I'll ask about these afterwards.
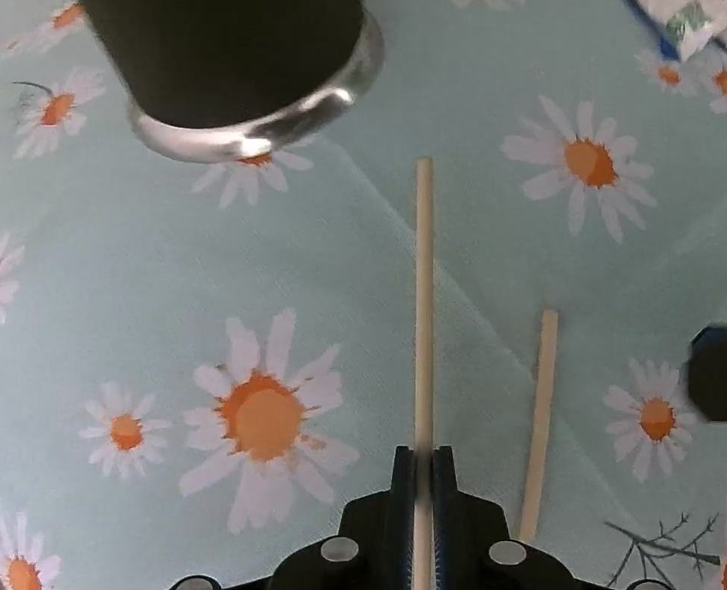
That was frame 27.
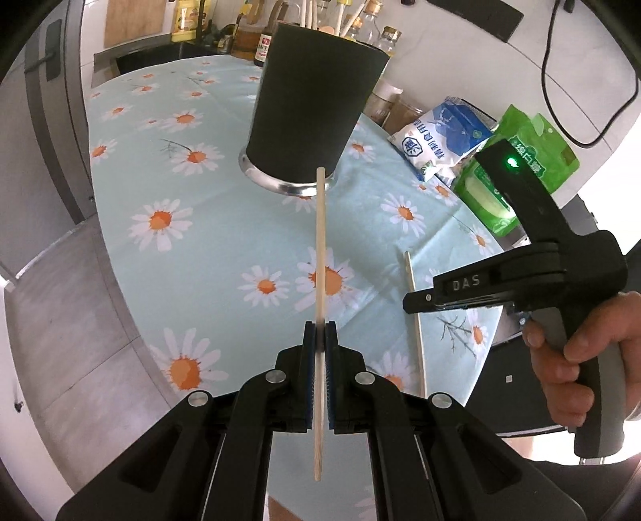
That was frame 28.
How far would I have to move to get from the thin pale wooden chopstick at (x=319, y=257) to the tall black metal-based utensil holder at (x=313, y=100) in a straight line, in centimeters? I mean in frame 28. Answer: approx 13.5 centimeters
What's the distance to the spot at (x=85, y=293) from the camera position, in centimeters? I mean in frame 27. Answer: 16.2 centimeters from the camera.
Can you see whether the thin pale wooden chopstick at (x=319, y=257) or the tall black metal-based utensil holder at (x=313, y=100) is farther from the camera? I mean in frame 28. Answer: The tall black metal-based utensil holder.
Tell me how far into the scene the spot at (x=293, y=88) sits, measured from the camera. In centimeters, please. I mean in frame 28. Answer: It's roughly 16.0 centimeters from the lens.
